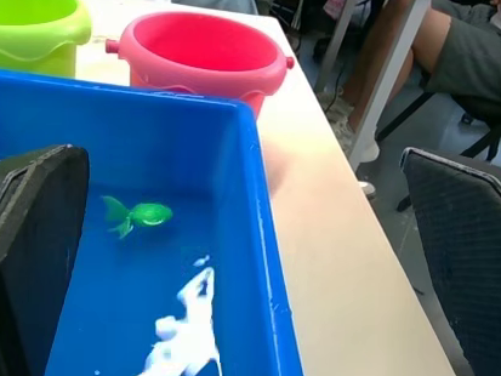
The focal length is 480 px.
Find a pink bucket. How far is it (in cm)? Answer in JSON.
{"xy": [193, 53], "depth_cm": 38.6}
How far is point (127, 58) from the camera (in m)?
0.30
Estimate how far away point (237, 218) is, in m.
0.23
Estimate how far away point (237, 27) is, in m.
0.38
